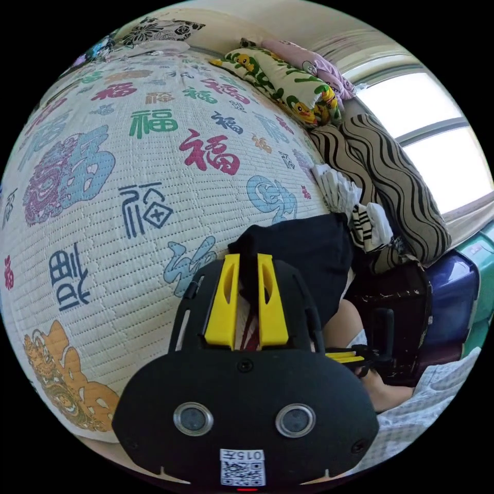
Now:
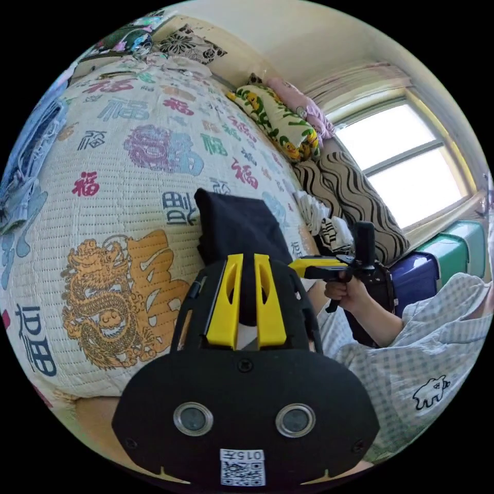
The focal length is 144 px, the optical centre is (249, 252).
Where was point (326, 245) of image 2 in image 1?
[358, 244]
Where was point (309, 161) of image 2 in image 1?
[328, 126]
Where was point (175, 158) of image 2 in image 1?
[70, 180]
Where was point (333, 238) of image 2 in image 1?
[368, 235]
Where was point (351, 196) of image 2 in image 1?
[386, 171]
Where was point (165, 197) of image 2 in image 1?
[53, 266]
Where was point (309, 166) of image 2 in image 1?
[330, 132]
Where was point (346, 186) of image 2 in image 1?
[379, 157]
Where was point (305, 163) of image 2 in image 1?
[324, 129]
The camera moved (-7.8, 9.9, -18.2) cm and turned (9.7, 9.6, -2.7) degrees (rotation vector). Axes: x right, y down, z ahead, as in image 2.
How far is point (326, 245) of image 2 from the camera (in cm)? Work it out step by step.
Match in image 1: (358, 244)
Lens distortion: too large to triangulate
Depth by eye: about 66.2 cm
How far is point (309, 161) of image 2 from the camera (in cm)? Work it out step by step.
Match in image 1: (328, 126)
Lens distortion: too large to triangulate
Depth by eye: about 100.0 cm
